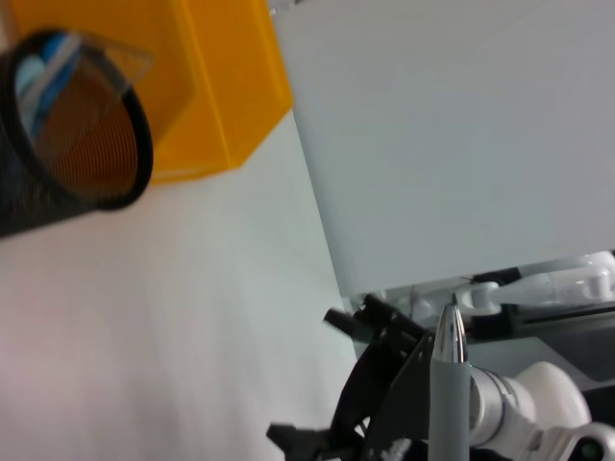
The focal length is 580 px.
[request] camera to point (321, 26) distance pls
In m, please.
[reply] 0.764
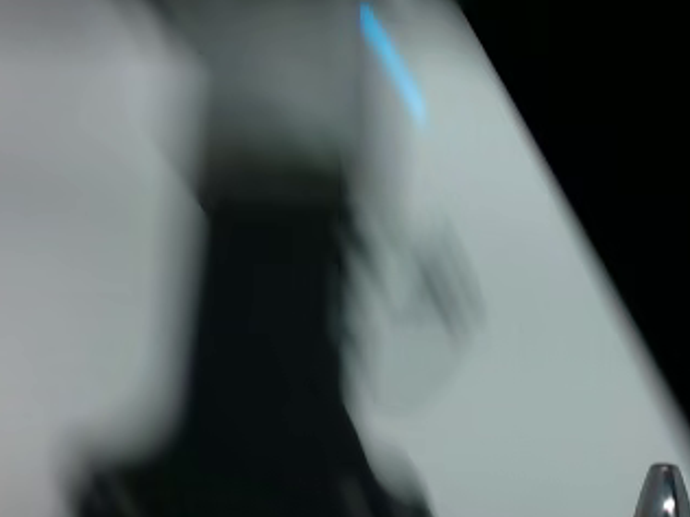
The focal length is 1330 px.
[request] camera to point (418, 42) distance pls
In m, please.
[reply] 0.693
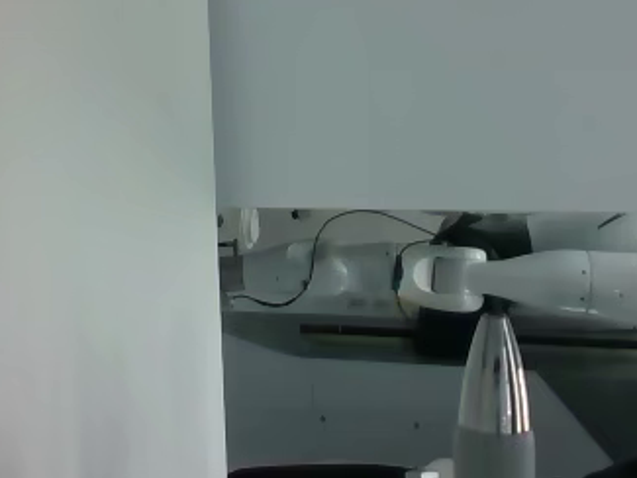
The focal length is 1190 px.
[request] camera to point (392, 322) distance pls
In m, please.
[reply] 2.145
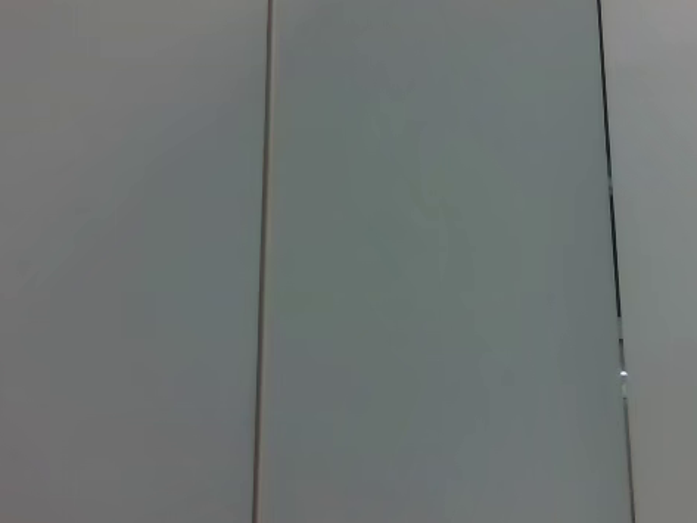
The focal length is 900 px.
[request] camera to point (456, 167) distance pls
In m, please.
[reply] 0.671
